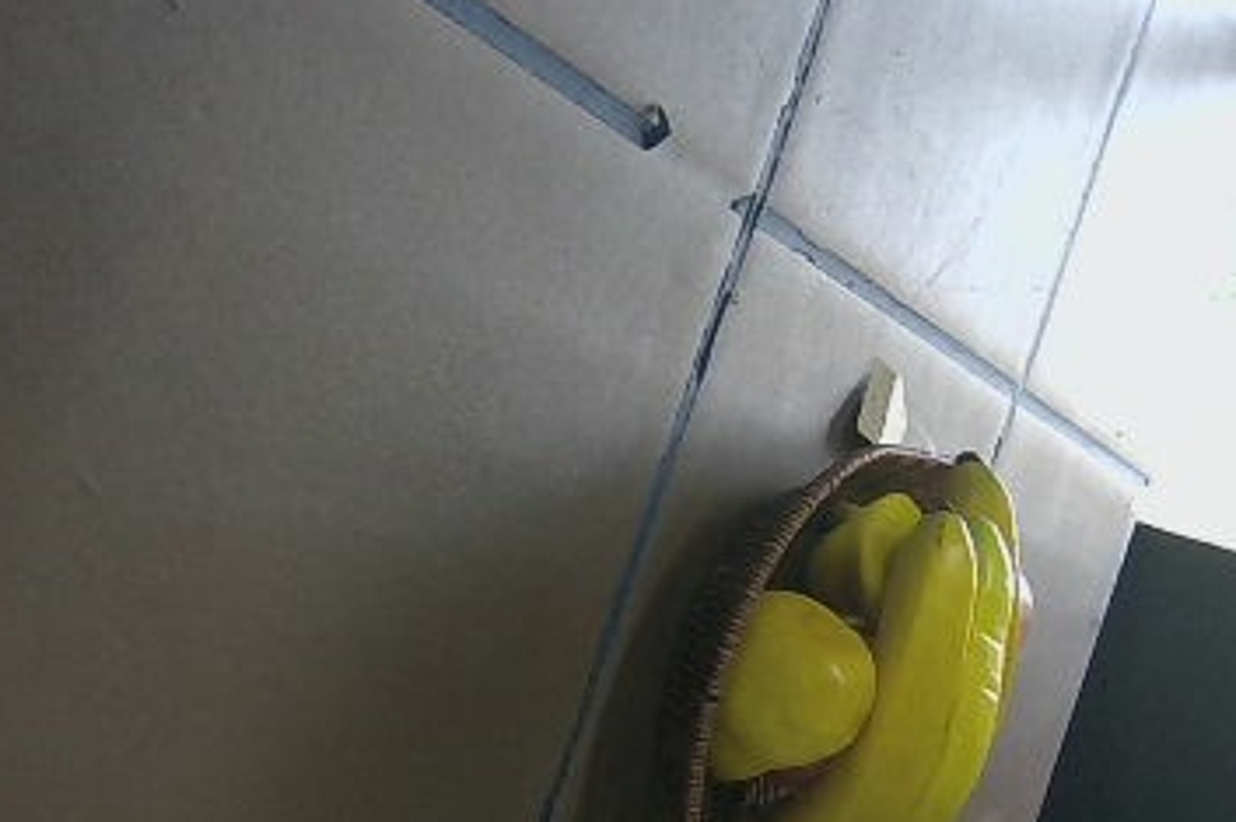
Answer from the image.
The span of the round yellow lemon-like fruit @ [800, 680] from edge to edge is 6.3cm.
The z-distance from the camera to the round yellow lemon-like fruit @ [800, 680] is 66.8cm.
